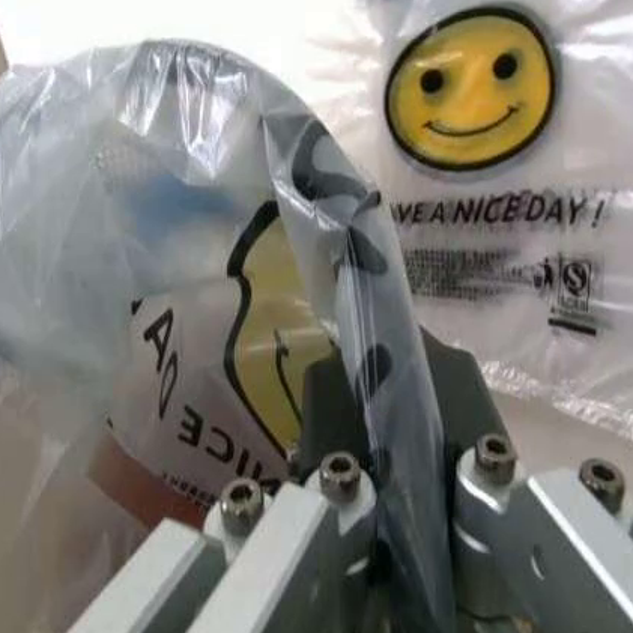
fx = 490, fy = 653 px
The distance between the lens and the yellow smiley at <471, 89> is 39 cm.
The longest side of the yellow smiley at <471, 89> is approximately 14 cm.
